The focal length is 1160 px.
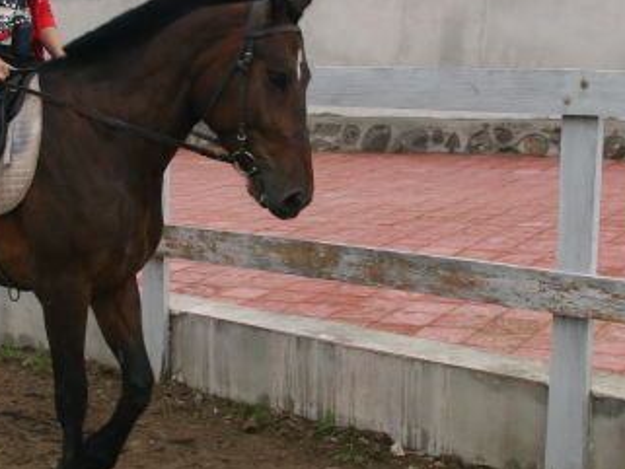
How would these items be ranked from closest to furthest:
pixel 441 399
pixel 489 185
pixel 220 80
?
pixel 220 80 → pixel 441 399 → pixel 489 185

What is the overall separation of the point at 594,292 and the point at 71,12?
1471 centimetres

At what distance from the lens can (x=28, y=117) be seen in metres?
4.13

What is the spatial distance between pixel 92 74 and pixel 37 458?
1.66 metres

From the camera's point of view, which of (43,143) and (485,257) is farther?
(485,257)

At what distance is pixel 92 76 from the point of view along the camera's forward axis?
4.17 meters

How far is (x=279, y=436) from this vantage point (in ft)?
16.5

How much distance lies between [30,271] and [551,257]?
393 centimetres

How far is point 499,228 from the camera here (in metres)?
8.63

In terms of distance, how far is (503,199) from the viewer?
34.1 ft

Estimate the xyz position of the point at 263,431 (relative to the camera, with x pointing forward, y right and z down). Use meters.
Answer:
(5.10, -0.22, 0.85)

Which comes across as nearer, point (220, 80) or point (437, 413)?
point (220, 80)

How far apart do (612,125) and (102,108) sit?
36.9ft

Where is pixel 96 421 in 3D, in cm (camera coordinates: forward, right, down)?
(520, -97, 83)

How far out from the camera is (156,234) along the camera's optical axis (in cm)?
428

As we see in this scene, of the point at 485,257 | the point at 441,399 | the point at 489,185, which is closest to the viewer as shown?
the point at 441,399

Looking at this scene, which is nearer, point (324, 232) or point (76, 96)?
point (76, 96)

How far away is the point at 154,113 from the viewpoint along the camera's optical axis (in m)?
4.06

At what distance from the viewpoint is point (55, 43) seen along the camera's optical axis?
4558mm

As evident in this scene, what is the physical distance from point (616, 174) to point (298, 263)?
8708mm

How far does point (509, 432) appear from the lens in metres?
4.46

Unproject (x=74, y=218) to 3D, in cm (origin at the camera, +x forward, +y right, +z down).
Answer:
(399, -82, -5)

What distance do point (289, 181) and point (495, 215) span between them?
5.88 meters
